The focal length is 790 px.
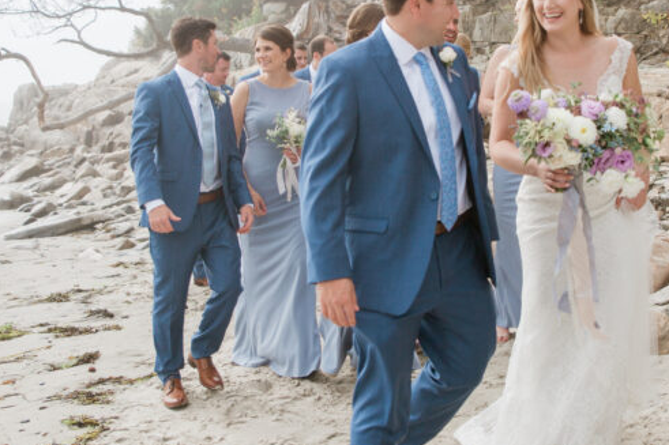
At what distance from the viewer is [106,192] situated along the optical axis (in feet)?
53.1

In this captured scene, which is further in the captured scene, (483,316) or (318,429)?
(318,429)

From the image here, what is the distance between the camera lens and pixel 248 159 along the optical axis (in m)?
5.76

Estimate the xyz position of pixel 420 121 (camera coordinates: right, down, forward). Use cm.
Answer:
(33, -38, 294)

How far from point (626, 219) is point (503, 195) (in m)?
1.77

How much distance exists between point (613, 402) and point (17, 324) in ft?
19.1

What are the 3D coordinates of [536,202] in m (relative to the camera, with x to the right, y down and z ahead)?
(0.91, -0.09, 3.50)

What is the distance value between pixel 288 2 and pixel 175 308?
17.7 metres

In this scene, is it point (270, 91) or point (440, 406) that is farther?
point (270, 91)

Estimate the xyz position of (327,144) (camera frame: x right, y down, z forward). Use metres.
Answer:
(-0.02, -0.29, 2.89)

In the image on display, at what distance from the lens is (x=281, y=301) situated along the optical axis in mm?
5656

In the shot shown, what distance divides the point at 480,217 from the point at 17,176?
2132cm

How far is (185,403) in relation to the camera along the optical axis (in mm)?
5121

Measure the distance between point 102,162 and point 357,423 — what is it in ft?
59.2

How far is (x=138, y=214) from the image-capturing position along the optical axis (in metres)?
13.2

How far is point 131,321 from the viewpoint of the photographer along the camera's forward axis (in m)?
7.35

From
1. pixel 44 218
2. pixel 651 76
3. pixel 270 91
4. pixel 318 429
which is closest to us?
pixel 318 429

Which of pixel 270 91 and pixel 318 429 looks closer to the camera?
pixel 318 429

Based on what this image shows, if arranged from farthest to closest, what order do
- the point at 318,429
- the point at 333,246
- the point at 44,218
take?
the point at 44,218 → the point at 318,429 → the point at 333,246

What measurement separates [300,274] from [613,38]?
110 inches

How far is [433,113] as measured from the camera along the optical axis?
2999mm

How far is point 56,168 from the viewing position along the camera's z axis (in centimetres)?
2287

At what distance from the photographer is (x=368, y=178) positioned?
2982mm
